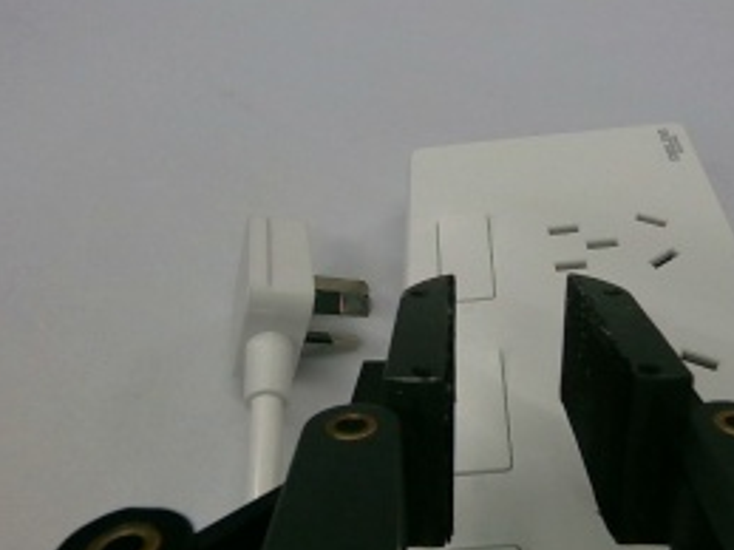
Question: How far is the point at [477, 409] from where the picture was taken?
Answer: 12.9 cm

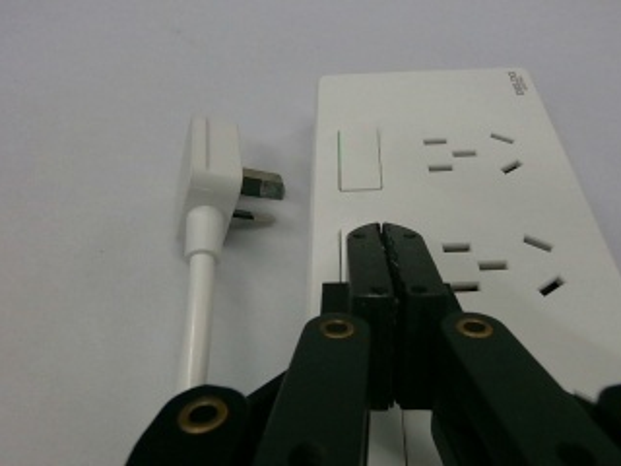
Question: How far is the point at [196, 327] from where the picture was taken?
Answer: 11.2 cm

